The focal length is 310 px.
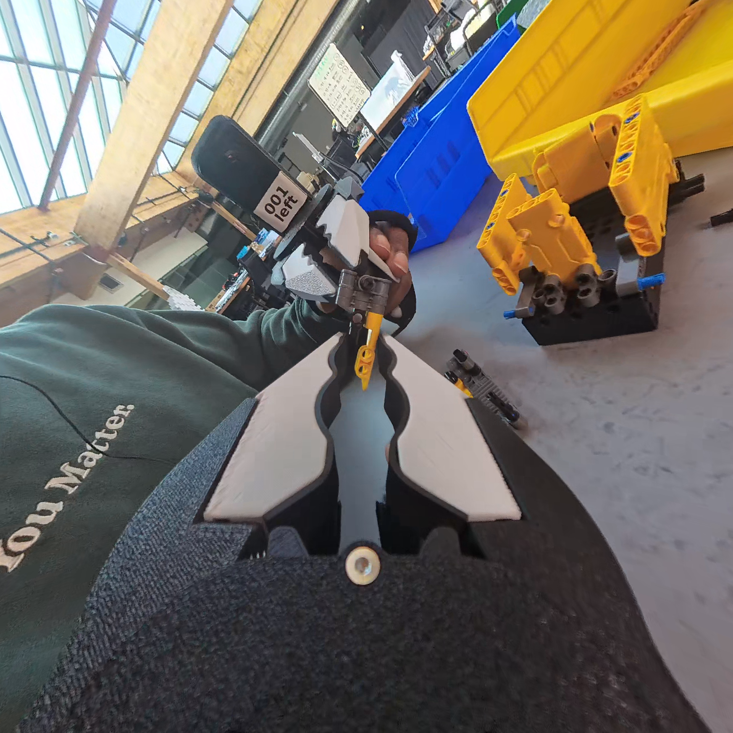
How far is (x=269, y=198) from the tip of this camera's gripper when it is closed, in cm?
17.3

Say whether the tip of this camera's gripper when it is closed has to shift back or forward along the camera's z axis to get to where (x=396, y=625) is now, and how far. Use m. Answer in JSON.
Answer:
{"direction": "back", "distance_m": 0.108}

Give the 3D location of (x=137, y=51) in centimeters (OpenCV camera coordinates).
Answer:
(-332.3, -457.6, 446.5)

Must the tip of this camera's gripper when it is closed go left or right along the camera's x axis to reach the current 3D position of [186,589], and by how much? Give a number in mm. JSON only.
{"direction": "left", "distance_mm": 28}

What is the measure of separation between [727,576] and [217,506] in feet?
0.49

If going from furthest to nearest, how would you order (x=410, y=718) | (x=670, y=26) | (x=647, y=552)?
(x=670, y=26)
(x=647, y=552)
(x=410, y=718)

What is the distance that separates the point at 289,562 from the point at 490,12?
8.956ft

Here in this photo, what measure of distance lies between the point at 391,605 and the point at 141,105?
5853 mm

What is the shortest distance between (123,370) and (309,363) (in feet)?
0.94

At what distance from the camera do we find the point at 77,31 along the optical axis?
382.2 centimetres

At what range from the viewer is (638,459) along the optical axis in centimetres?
12.7

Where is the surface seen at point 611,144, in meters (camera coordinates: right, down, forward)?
(0.134, -0.122, 0.169)

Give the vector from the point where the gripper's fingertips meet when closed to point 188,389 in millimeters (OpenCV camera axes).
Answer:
(-185, 39, 168)

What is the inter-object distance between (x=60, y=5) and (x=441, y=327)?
6.44 meters

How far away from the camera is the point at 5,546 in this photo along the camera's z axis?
173 millimetres

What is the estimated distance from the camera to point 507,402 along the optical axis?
0.599 ft

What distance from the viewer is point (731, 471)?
4.22 inches

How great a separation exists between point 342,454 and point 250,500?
231 millimetres

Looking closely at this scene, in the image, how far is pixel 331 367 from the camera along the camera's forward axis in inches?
4.33

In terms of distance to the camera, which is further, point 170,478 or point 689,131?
point 689,131

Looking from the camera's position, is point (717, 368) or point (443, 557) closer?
point (443, 557)

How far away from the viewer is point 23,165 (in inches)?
162.07

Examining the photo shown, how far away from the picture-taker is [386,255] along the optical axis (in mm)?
201

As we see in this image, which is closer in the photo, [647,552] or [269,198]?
[647,552]

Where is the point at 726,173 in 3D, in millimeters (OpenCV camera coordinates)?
(201, -107, 171)

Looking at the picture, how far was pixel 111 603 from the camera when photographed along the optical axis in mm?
50

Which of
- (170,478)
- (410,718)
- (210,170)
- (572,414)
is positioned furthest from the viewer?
(210,170)
